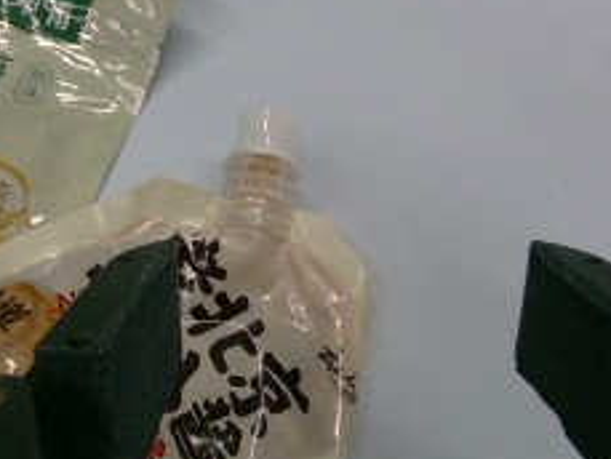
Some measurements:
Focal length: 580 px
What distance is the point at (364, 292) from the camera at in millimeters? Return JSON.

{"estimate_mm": 170}

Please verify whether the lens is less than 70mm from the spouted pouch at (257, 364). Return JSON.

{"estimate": false}

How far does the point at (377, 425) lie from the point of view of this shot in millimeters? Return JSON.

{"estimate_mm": 147}

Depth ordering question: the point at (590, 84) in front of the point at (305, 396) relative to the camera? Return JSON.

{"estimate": false}

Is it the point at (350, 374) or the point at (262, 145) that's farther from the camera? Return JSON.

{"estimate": "point at (262, 145)"}

